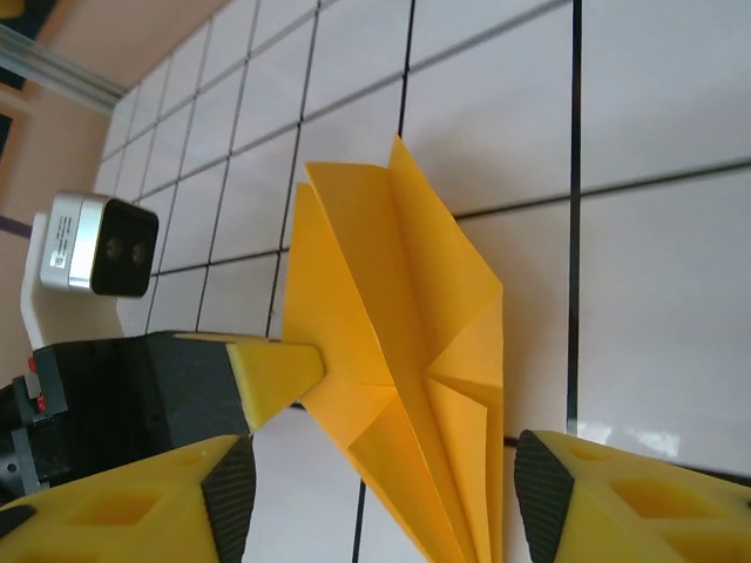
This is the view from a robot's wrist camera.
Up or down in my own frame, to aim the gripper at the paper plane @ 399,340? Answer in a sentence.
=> In the gripper frame, the vertical direction toward the paper plane @ 399,340 is down.
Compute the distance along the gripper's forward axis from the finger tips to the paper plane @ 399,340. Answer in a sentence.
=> Projected onto the approach axis, the distance from the fingertips to the paper plane @ 399,340 comes to 77 millimeters.
